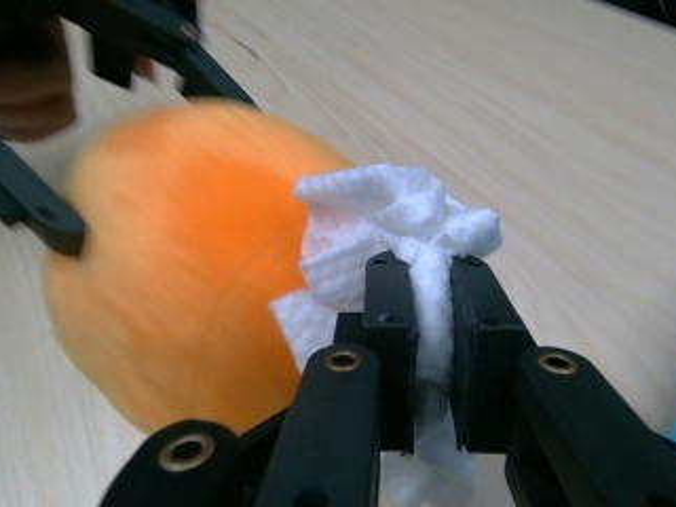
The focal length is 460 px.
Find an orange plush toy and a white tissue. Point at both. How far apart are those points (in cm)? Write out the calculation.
Orange plush toy: at (180, 184), depth ≈ 13.3 cm
White tissue: at (383, 205), depth ≈ 11.4 cm
Offset in the image plane ≈ 5.9 cm
Depth offset = 13.3 - 11.4 = 1.9 cm
Total distance = sqrt(offset in the image plane^2 + depth offset^2) = sqrt(5.9^2 + 1.9^2) = 6.2 cm
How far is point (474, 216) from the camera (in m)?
0.11
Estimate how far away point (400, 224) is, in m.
0.11
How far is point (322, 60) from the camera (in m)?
0.39
